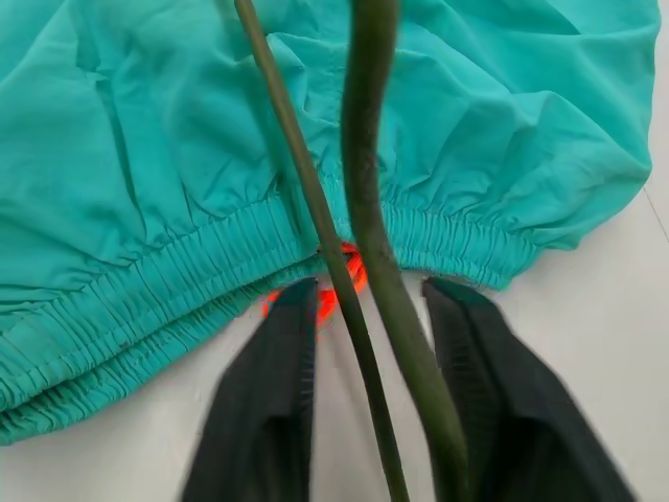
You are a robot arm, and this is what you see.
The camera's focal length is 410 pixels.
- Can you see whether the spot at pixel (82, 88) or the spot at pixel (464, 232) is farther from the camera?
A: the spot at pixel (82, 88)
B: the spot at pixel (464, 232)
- B
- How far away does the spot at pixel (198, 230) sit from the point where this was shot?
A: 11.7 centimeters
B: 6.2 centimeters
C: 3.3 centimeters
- A
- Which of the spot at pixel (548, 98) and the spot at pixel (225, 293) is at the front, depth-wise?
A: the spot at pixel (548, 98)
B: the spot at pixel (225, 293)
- B
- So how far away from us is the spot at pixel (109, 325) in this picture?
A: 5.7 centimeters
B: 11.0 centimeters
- B
